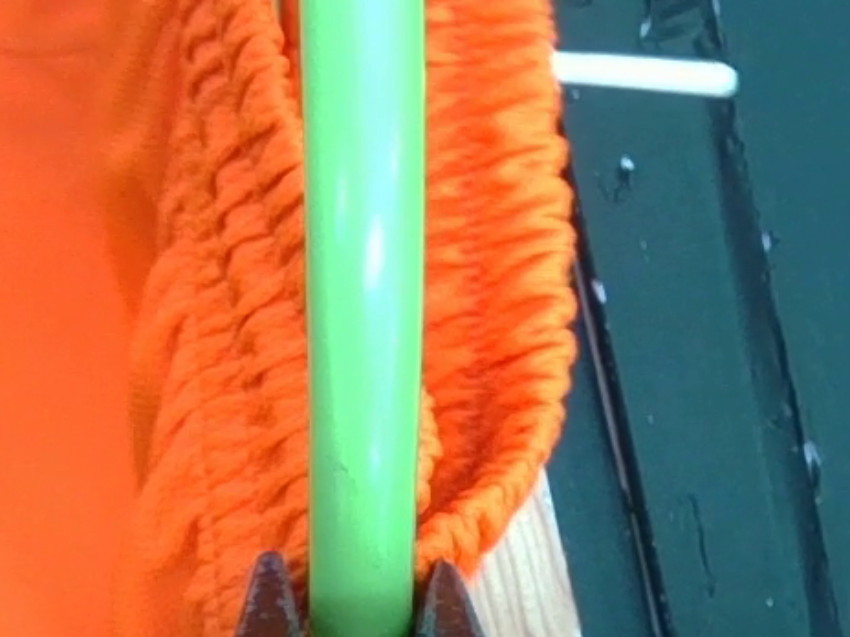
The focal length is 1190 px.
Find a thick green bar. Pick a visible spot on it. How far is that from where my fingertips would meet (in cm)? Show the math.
Where the fingertips would meet: pixel (373, 597), depth ≈ 14.9 cm
Thick green bar: pixel (374, 321), depth ≈ 11.4 cm
Ahead = object depth - fingertip depth = 11.4 - 14.9 = -3.5 cm
Right of the fingertips ≈ 0.0 cm
Down from the fingertips ≈ -3.1 cm
Straight-line distance = √(ahead² + right² + down²) = √((-3.5)² + 0.0² + (-3.1)²) = 4.7 cm
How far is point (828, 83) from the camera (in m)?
0.414
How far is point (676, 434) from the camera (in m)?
0.422
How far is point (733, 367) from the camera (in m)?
0.421
